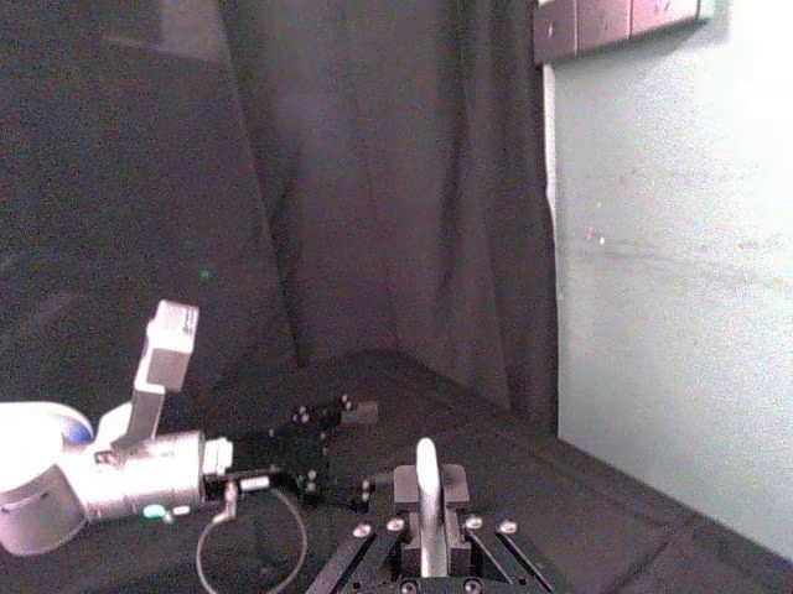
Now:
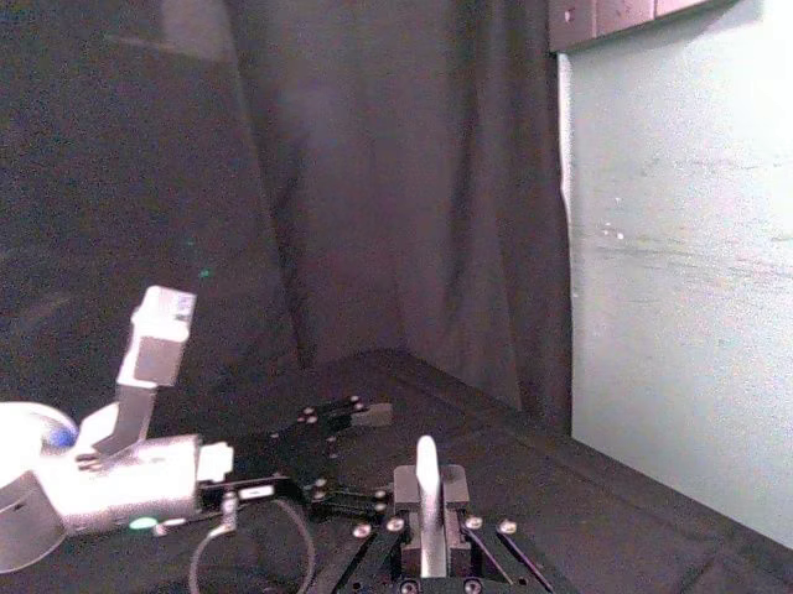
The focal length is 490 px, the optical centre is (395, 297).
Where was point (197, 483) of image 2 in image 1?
[202, 475]
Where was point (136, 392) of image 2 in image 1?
[149, 396]
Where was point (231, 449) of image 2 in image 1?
[231, 444]
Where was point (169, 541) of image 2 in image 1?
[177, 527]
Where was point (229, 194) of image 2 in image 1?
[228, 202]
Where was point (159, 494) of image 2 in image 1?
[168, 485]
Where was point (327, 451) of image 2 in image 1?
[319, 446]
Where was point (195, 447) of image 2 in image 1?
[199, 442]
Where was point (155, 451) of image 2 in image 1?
[164, 446]
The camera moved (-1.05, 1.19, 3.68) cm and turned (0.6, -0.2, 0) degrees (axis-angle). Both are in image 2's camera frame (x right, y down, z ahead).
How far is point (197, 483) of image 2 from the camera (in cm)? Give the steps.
In image 1: (202, 475)
Lens distortion: small
Without the rotation = (202, 475) rotated by (-0.6, 0.2, 0) degrees = (203, 481)
Shift in x = 203 - 197 = 6 px, too small to triangulate
Depth ~ 33.4 cm
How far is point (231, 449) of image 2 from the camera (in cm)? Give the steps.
In image 1: (231, 444)
Lens distortion: small
Without the rotation = (231, 444) rotated by (-0.6, 0.2, 0) degrees = (232, 449)
Shift in x = 232 - 231 = 1 px, too small to triangulate
Depth ~ 36.0 cm
